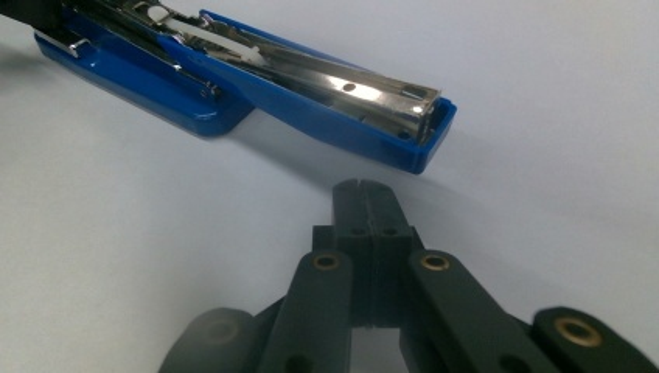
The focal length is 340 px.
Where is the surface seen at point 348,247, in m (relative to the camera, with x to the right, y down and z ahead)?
(0.004, 0.014, 0.074)

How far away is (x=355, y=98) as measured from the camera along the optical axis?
0.340 feet

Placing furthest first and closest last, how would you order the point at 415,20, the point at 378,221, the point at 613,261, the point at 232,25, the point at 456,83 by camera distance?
1. the point at 415,20
2. the point at 456,83
3. the point at 232,25
4. the point at 613,261
5. the point at 378,221

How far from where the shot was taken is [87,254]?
116 mm

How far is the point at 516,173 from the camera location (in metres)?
0.131

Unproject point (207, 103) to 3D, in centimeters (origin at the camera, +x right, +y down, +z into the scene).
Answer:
(-5.0, -3.4, 13.9)

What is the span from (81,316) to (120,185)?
0.161 feet

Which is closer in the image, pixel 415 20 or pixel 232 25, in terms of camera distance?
pixel 232 25

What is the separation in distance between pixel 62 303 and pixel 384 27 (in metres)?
0.188

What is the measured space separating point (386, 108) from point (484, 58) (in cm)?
10.3

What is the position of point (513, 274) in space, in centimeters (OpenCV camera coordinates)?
(6.0, 2.9, 10.9)

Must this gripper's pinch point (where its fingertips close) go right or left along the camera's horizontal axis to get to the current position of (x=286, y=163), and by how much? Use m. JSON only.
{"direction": "left", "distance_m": 0.026}

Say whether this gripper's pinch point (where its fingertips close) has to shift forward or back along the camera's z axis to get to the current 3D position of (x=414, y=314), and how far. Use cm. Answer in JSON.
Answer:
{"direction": "back", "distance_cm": 4.6}

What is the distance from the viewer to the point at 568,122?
0.145m

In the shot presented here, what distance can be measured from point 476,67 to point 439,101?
8.1cm

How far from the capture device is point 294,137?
0.143 meters

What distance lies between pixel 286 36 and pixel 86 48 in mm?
97

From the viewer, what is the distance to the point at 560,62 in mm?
166

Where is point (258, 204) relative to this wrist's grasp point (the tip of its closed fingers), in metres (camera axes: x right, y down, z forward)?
(-0.035, 0.000, 0.013)

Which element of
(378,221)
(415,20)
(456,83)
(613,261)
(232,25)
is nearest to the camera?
(378,221)

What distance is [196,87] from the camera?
0.456 feet

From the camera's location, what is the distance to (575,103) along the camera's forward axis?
0.494 feet

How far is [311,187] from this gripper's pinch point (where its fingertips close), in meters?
0.024

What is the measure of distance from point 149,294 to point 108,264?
0.020m

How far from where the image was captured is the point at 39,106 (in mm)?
157

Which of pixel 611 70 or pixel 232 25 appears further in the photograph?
pixel 611 70

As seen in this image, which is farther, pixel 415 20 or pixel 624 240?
pixel 415 20
